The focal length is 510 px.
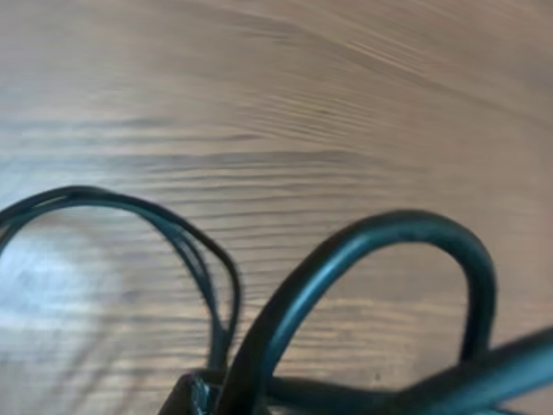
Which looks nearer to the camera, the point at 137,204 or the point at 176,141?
the point at 137,204

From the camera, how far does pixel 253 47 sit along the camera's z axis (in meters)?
0.391

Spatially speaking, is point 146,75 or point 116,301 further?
point 146,75

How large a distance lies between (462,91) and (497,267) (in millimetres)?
180

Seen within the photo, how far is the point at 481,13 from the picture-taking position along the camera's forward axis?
59.3 centimetres

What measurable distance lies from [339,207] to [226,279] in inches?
4.74

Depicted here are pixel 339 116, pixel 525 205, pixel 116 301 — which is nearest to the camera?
pixel 116 301

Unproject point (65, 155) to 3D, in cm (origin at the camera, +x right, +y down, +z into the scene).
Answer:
(-12.5, -3.1, 29.1)

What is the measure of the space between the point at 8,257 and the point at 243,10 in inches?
9.88

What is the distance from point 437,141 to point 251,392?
460 millimetres

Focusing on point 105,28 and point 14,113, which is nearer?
point 14,113

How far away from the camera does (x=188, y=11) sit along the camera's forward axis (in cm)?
36.3

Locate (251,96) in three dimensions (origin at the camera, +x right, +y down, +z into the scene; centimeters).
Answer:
(-1.9, -8.2, 38.1)

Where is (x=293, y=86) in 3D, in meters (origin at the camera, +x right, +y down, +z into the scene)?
(0.012, -0.095, 0.408)

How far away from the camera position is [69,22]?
30.8cm

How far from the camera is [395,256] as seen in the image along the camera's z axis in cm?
43.7

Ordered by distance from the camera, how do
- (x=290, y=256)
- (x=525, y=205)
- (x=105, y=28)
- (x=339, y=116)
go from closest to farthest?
1. (x=105, y=28)
2. (x=290, y=256)
3. (x=339, y=116)
4. (x=525, y=205)

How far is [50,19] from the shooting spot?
0.989ft

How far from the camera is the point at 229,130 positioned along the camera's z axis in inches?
14.30

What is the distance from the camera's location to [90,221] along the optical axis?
0.292 metres

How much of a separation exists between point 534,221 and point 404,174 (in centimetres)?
20.3

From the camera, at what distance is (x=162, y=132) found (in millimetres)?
331

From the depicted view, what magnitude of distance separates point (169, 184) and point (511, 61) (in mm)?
464
